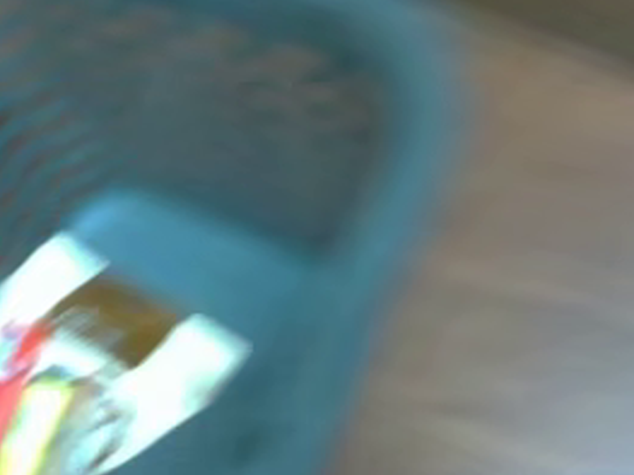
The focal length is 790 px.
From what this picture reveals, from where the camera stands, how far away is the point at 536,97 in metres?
0.56

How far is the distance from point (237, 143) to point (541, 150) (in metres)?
0.23

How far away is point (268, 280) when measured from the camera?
50.2cm

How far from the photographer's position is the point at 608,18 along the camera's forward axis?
0.54 m

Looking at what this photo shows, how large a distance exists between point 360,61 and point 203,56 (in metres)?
0.09

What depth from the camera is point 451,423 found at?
1.601 ft

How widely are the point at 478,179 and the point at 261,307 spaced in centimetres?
17.3

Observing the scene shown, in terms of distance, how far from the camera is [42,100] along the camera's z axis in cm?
44.0

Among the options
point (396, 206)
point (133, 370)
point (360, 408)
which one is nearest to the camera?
point (396, 206)

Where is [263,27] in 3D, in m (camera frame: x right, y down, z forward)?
(-0.022, -0.084, 0.310)

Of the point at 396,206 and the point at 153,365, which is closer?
the point at 396,206

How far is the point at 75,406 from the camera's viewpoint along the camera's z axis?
1.501 feet

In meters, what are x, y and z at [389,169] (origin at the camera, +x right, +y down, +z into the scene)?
(0.022, -0.021, 0.248)

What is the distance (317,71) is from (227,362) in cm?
22.7

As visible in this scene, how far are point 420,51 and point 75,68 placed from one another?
0.721ft

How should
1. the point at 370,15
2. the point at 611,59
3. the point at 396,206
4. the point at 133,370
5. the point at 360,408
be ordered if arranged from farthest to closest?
the point at 611,59 → the point at 360,408 → the point at 133,370 → the point at 370,15 → the point at 396,206

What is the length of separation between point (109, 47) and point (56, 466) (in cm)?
24.4

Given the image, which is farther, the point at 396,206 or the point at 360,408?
the point at 360,408

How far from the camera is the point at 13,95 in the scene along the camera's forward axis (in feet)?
1.41

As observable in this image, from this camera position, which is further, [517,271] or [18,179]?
[517,271]

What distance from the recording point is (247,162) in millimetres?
428

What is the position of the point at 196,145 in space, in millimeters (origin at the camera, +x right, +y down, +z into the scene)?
(-69, -52, 438)

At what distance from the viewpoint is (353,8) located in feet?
0.92
